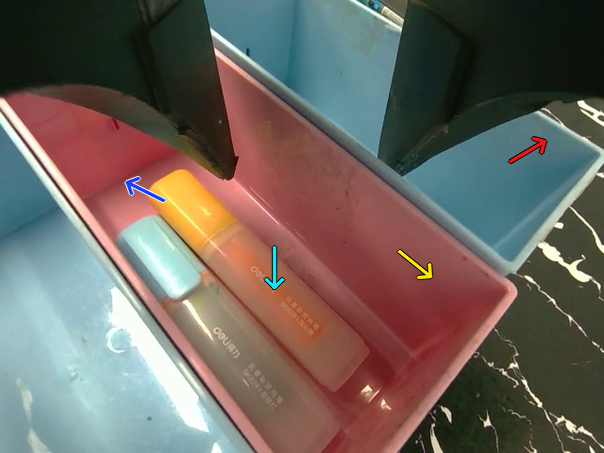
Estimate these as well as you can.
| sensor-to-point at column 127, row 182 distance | 0.188 meters |
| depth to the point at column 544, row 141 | 0.140 meters |
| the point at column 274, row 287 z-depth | 0.147 meters |
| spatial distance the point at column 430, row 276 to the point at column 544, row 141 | 0.075 meters |
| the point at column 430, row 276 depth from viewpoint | 0.118 meters |
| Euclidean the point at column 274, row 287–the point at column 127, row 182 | 0.100 meters |
